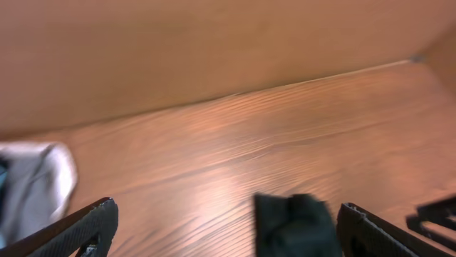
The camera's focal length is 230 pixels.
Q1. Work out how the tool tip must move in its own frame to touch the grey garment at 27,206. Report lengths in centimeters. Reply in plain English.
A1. In the gripper's own frame, the offset from the fingertips to the grey garment at 27,206 is 30.5cm left, 18.6cm down and 18.9cm forward.

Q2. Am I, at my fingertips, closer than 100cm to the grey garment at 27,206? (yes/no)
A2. yes

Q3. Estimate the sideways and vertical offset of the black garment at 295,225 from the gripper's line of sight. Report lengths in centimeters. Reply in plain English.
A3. To aim the arm at the black garment at 295,225, jog it 12.7cm right and 28.5cm down.

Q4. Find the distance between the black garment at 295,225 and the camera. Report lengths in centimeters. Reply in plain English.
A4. The picture puts the black garment at 295,225 at a depth of 43.8cm.

